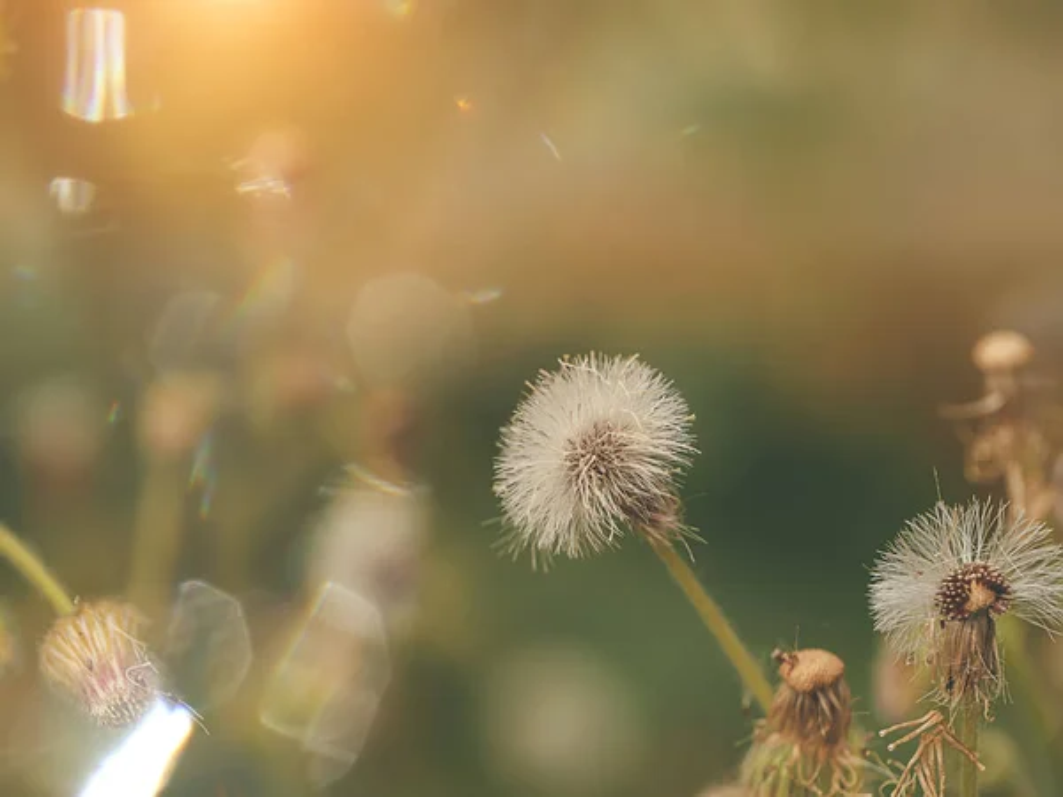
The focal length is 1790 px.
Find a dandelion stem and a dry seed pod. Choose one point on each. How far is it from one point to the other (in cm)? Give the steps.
Dandelion stem: pixel (716, 624), depth ≈ 24.7 cm
Dry seed pod: pixel (101, 663), depth ≈ 27.2 cm
Gap across the image ≈ 9.1 cm
Depth gap = 27.2 − 24.7 = 2.5 cm
Straight-line distance = √(gap across the image² + depth gap²) = √(9.1² + 2.5²) = 9.4 cm
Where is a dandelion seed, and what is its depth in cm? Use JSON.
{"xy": [594, 457], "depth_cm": 25.6}
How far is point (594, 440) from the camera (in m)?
0.258
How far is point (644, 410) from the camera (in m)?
0.258
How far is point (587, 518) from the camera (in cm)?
25.1
